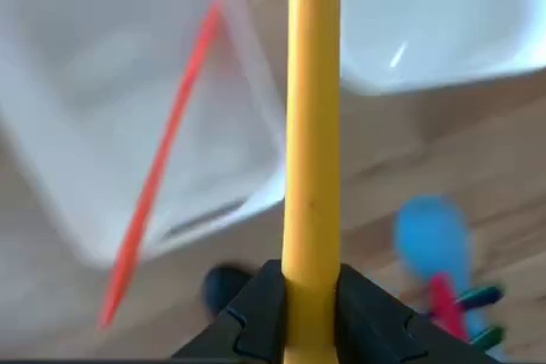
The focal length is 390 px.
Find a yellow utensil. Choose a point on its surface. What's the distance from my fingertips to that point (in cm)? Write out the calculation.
Where the fingertips would meet: at (304, 286), depth ≈ 11.0 cm
Yellow utensil: at (312, 143), depth ≈ 9.1 cm
Ahead = object depth - fingertip depth = 9.1 - 11.0 = -1.9 cm
Right of the fingertips ≈ 0.0 cm
Down from the fingertips ≈ -3.7 cm
Distance = sqrt(ahead^2 + right^2 + down^2) = sqrt((-1.9)^2 + 0.0^2 + (-3.7)^2) = 4.2 cm
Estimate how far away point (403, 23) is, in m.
0.270
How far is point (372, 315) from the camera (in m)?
0.074
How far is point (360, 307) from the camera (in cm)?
7.8
